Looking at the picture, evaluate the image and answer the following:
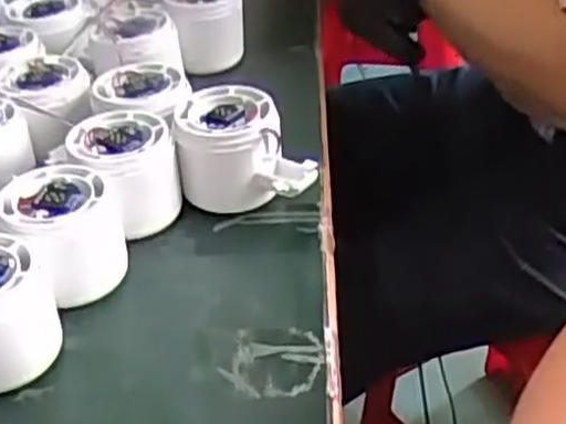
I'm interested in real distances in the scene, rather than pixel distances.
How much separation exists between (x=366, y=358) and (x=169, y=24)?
51.7 cm

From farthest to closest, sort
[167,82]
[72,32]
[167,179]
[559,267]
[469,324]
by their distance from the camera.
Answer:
[469,324] → [559,267] → [72,32] → [167,82] → [167,179]

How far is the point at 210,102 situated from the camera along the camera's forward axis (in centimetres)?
48.6

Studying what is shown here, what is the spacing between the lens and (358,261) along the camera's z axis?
40.35 inches

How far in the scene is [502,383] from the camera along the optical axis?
1426 millimetres

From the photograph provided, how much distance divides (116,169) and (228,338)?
0.347ft

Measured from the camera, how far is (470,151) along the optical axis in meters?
1.087

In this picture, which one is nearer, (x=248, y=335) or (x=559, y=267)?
(x=248, y=335)

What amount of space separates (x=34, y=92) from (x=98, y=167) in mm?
97

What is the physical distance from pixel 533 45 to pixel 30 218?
404 millimetres

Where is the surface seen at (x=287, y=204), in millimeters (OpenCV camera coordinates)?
(3, -4, 480)

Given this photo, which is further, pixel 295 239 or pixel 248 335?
pixel 295 239

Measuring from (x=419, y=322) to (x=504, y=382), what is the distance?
50.6cm

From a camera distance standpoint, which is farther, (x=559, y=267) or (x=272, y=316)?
(x=559, y=267)

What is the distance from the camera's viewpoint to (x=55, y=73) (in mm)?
521

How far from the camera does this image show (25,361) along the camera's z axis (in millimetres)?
375

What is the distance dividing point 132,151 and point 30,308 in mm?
105

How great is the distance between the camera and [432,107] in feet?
3.517

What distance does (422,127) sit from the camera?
105.8 centimetres

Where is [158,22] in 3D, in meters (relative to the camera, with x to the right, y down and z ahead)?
(-0.083, -0.125, 0.582)

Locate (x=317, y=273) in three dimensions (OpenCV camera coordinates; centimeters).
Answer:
(1.8, 3.1, 44.0)

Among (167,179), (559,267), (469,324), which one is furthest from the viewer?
(469,324)

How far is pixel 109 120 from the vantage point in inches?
18.66
